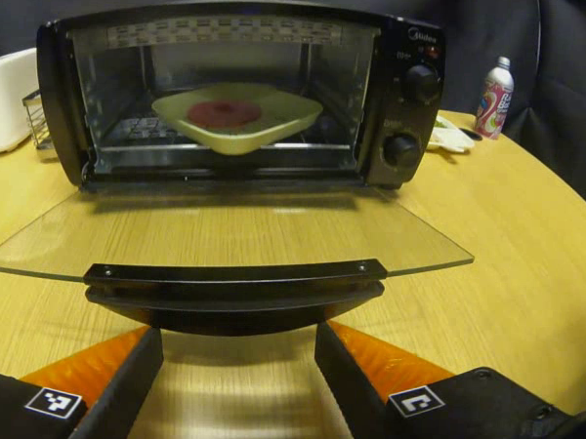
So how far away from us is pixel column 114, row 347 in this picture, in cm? Close to 11 cm.
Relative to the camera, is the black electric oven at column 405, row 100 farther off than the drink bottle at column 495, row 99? No.
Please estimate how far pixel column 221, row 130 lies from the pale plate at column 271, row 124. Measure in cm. Approximately 4 cm.
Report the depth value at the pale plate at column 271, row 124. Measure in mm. 261 mm.
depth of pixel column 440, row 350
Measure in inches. Roughly 7 in.
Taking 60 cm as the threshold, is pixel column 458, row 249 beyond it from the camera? No.
